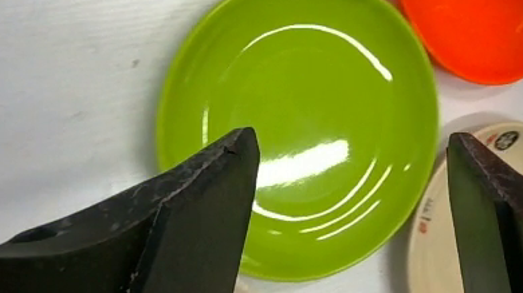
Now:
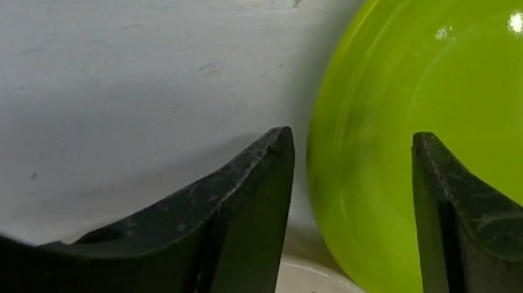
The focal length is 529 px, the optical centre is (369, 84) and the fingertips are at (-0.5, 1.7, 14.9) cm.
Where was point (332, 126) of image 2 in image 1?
[169, 142]
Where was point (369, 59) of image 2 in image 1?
[191, 91]
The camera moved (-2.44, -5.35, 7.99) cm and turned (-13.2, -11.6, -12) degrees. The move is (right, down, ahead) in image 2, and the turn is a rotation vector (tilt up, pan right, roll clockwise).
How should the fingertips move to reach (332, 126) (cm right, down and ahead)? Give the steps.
Same point in image 1: (169, 142)
Lens distortion: small
With the camera's turn undone = (169, 142) rotated by (13.2, 11.6, 12) degrees = (288, -10)
Shift in y = -10 - 126 = -136 px
Pixels from centre = -10 - 84 = -94 px
Depth = (focal length × move down - pixels from centre × move ahead) / shift = (529 × (-5.35) - (-94) × 7.99) / (-136) = (-2830.15 - (-751.06)) / (-136) = -2079.09 / (-136) = 15.3 cm
Right of the camera = (x - centre x) × depth / focal length = (332 - 369) × 15.3 / 529 = -1.1 cm
Down from the camera = (y - centre y) × depth / focal length = (126 - 84) × 15.3 / 529 = 1.2 cm
Offset = (right, down, depth) - fingertips = (-1.1, 1.2, 15.3) - (-0.5, 1.7, 14.9) = (-0.6, -0.5, 0.4) cm
Would the fingertips close on that exact spot? maybe
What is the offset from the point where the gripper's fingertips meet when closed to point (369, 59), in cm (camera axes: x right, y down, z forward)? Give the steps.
Same point in image 1: (191, 91)
Lens distortion: small
With the camera's turn undone = (191, 91) rotated by (13.2, 11.6, 12) degrees = (315, -56)
Shift in y = -56 - 59 = -115 px
Pixels from centre = -56 - 84 = -140 px
Depth = (focal length × move down - pixels from centre × move ahead) / shift = (529 × (-5.35) - (-140) × 7.99) / (-115) = (-2830.15 - (-1118.6)) / (-115) = -1711.55 / (-115) = 14.9 cm
Right of the camera = (x - centre x) × depth / focal length = (369 - 369) × 14.9 / 529 = 0.0 cm
Down from the camera = (y - centre y) × depth / focal length = (59 - 84) × 14.9 / 529 = -0.7 cm
Offset = (right, down, depth) - fingertips = (0.0, -0.7, 14.9) - (-0.5, 1.7, 14.9) = (0.5, -2.4, 0.0) cm
Would the fingertips close on that exact spot? no
